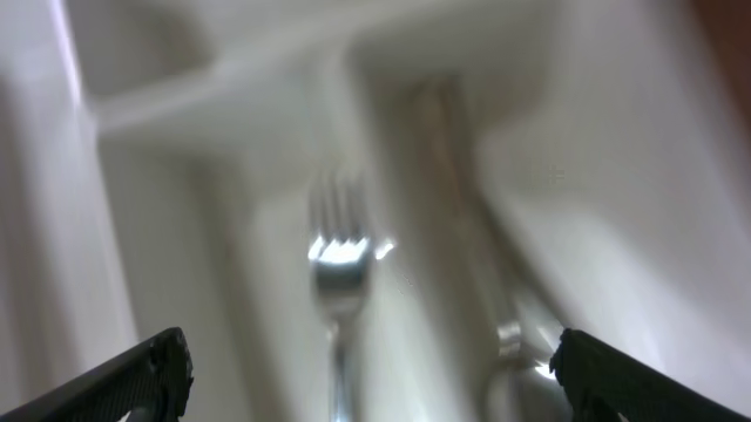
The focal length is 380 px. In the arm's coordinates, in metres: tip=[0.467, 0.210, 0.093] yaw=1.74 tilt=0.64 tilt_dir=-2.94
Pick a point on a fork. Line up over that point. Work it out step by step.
Fork: at (340, 245)
Going straight down, the gripper lands at: (377, 321)
Gap right in the picture ≈ -0.018 m
Gap up in the picture ≈ 0.037 m
Picture right, in the arm's axes = (cos(yaw), sin(yaw)) = (cos(1.74), sin(1.74)) = (-0.168, 0.986)
Picture up, in the arm's axes = (-sin(yaw), cos(yaw)) = (-0.986, -0.168)
Move = gap right × picture right + gap up × picture up = -0.018 × (-0.168, 0.986) + 0.037 × (-0.986, -0.168) = (-0.033, -0.024) m
New position = tip + move = (0.467, 0.210) + (-0.033, -0.024) = (0.434, 0.186) m
Distance to move = √((-0.033)² + (-0.024)²) = 0.041 m
Lined up to begin with (within 0.02 m)? 0.041 ≥ 0.02, so no
